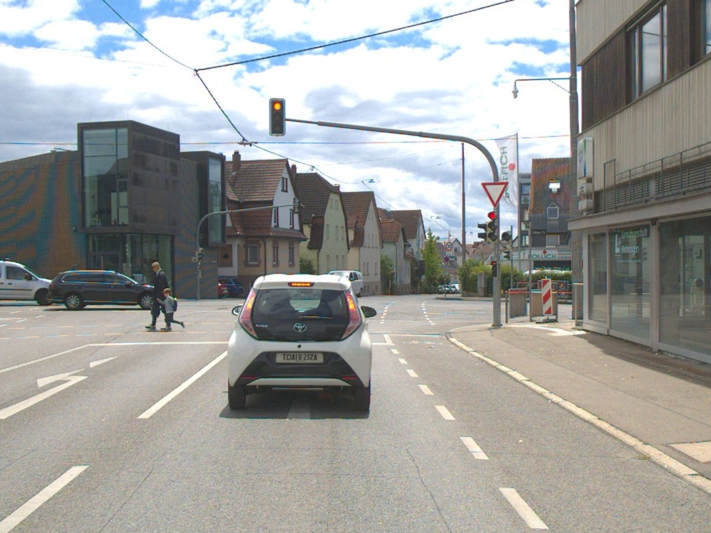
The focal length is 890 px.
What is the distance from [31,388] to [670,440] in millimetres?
8130

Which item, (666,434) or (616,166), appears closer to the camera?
(666,434)

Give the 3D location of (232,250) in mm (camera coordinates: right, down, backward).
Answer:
(-10011, -1215, -72513)

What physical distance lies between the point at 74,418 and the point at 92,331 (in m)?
15.8

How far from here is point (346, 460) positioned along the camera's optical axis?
7314 mm

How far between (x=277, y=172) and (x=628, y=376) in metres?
63.1

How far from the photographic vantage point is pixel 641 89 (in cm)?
1713

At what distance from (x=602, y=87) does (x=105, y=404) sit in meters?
13.4

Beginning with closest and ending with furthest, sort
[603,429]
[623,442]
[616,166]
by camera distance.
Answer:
[623,442]
[603,429]
[616,166]

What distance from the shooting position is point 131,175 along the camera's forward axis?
51.6m

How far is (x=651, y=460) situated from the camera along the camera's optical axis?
25.0 feet

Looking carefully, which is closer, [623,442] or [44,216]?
[623,442]

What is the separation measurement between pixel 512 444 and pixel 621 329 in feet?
37.0

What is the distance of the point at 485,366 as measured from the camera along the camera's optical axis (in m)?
15.5

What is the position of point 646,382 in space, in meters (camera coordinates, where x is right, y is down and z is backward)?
(4.03, 1.53, -12.24)

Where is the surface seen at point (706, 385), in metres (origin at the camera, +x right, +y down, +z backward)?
(4.59, 1.48, -11.50)

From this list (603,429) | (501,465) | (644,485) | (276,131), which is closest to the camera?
(644,485)

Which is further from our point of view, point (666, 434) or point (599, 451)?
point (666, 434)

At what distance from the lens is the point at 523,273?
55992 mm

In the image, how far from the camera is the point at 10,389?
1189cm

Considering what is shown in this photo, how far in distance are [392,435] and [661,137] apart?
30.7 feet

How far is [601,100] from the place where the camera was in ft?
64.8

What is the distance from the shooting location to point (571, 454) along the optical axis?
778cm
